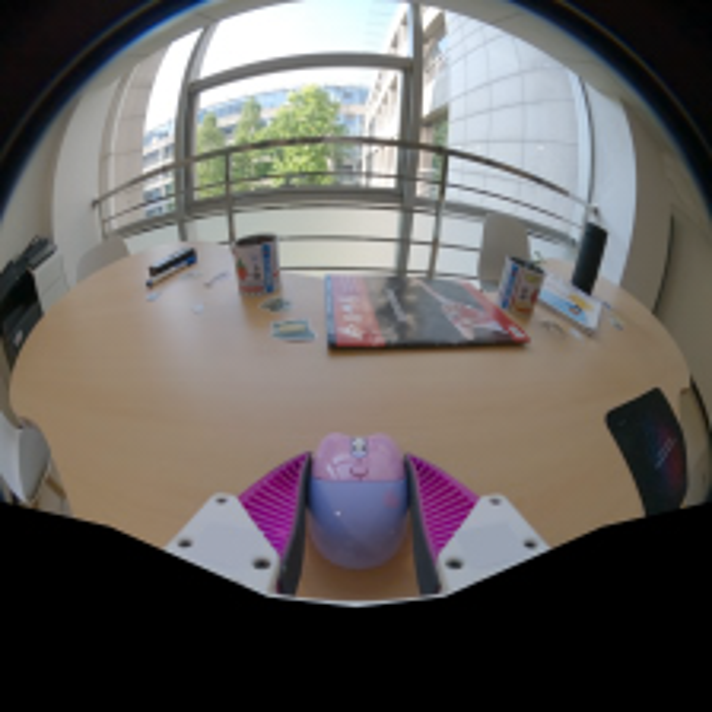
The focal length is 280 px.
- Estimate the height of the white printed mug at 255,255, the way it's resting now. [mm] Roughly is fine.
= 82
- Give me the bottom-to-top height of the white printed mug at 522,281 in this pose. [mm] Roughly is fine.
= 82
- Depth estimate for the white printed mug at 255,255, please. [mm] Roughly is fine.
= 375
